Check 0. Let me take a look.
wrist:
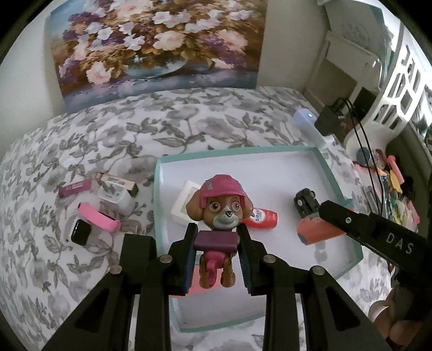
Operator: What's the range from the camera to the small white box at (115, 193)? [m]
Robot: 0.186
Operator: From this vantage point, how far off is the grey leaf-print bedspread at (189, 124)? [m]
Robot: 0.314
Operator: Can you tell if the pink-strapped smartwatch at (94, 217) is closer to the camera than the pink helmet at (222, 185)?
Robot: Nope
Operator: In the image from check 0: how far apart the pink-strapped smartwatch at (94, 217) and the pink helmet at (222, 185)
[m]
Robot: 0.167
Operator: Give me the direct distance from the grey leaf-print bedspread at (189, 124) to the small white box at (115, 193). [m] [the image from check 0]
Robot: 0.199
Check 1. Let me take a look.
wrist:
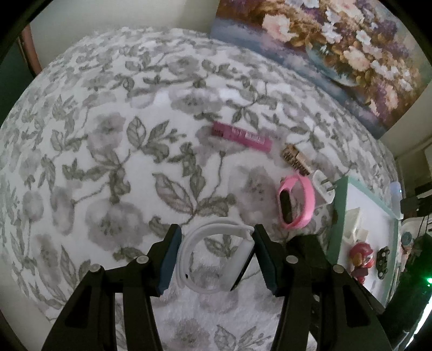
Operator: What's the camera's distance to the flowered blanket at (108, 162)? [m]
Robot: 0.169
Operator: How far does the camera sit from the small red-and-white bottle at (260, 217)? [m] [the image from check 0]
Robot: 0.205
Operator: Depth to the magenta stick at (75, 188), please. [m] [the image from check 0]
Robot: 0.212
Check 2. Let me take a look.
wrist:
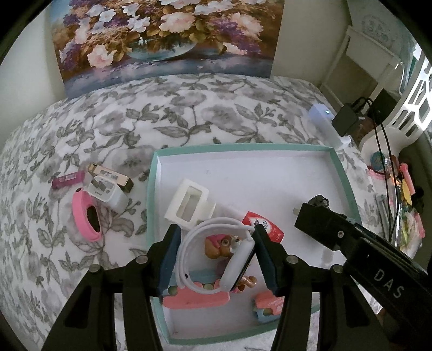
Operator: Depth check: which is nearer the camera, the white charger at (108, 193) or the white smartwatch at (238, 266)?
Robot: white smartwatch
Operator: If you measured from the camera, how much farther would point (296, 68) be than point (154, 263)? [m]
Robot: 0.314
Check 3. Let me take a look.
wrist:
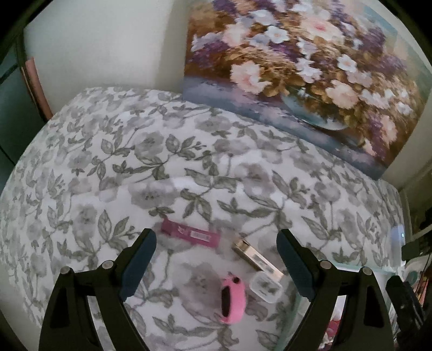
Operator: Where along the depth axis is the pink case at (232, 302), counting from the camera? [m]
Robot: 0.141
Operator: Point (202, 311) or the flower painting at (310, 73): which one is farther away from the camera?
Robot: flower painting at (310, 73)
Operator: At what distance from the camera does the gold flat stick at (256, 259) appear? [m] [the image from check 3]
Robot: 0.194
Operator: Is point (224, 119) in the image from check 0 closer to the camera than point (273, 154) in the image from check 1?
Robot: Nope
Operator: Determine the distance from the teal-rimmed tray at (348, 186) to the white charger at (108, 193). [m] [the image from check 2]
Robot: 0.344
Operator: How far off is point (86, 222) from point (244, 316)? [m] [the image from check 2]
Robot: 0.212
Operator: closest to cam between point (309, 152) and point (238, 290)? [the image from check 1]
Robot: point (238, 290)
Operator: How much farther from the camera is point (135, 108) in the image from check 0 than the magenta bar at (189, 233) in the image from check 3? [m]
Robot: 0.123
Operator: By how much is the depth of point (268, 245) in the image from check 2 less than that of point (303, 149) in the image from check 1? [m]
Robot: 0.135
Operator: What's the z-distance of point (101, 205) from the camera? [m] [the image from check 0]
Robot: 0.216
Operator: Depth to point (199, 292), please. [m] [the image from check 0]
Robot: 0.155
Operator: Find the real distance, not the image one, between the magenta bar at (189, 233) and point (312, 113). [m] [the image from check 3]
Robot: 0.338
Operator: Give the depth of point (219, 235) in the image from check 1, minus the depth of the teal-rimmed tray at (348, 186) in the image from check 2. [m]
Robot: -0.037
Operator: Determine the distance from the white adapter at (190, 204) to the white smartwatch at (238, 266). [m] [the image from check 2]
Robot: 0.097
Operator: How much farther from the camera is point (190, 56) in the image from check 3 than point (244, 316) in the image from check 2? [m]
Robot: 0.137
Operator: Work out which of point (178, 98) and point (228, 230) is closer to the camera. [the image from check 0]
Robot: point (228, 230)
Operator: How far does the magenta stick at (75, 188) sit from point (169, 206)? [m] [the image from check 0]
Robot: 0.181
